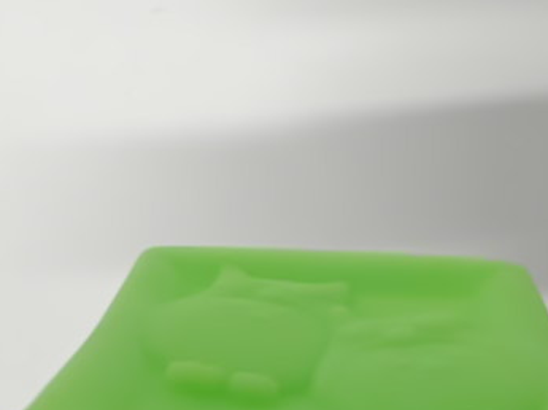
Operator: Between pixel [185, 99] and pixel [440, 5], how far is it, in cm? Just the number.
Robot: 7.4
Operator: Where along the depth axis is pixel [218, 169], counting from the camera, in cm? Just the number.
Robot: 23.2
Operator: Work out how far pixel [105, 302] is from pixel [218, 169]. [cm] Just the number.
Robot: 5.4
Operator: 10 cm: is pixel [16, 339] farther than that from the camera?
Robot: yes
